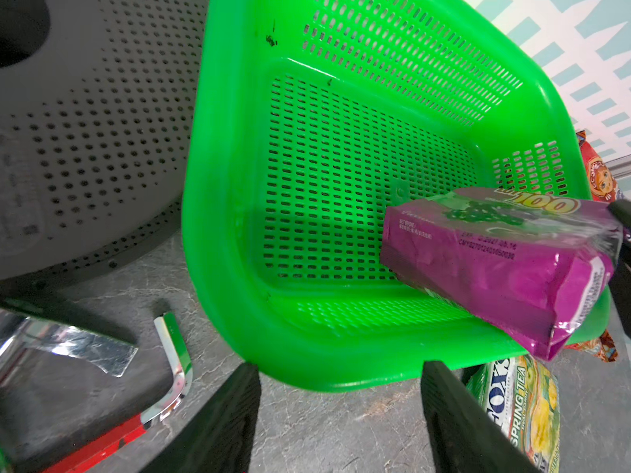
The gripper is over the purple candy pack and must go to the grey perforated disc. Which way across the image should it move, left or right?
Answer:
left
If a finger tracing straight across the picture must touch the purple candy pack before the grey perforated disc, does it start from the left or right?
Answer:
right
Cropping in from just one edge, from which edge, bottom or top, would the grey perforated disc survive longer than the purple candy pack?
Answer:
bottom
